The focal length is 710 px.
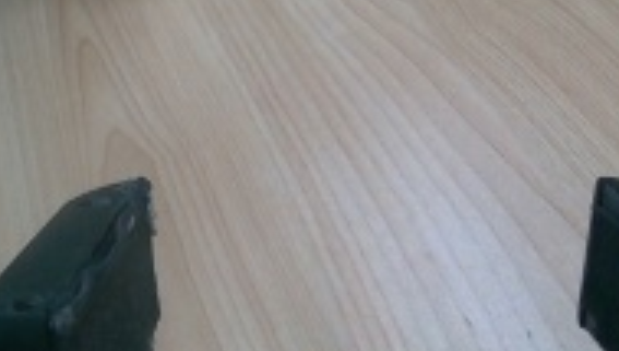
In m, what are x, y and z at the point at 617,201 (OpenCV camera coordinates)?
(0.039, 0.003, 0.090)

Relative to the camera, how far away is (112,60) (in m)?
0.300

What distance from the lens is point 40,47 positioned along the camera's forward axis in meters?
0.312

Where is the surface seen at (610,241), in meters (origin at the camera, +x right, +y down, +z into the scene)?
(0.039, 0.008, 0.091)

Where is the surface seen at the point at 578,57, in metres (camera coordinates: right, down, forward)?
(0.100, -0.044, 0.266)

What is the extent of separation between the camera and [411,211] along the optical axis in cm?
23.6

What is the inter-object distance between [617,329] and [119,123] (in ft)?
0.730

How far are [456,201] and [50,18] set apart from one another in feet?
0.666

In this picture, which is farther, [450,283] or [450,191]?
[450,191]

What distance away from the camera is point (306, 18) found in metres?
0.299

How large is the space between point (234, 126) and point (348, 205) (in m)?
0.058

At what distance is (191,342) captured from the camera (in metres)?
0.218

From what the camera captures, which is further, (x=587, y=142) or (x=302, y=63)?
(x=302, y=63)

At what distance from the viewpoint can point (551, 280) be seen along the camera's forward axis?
0.214m

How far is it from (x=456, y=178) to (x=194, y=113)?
4.06 inches

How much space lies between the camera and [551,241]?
0.728ft

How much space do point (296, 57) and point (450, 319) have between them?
0.414ft

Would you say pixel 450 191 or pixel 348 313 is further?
pixel 450 191

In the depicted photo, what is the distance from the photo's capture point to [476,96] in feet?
0.857

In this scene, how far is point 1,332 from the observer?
0.066 m

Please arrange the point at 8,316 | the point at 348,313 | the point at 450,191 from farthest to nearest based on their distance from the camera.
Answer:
the point at 450,191, the point at 348,313, the point at 8,316

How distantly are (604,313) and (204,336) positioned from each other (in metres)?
0.148

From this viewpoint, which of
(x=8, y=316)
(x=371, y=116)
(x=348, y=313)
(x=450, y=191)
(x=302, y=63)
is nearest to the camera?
(x=8, y=316)
